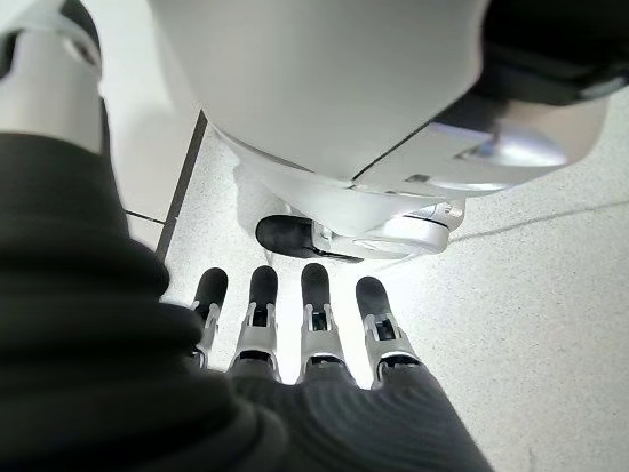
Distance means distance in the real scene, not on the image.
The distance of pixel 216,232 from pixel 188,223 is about 50 millimeters.
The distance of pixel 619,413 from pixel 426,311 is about 338 millimeters.
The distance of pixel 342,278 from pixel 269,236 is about 141 millimeters.
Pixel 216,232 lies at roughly 588 millimeters from the camera.
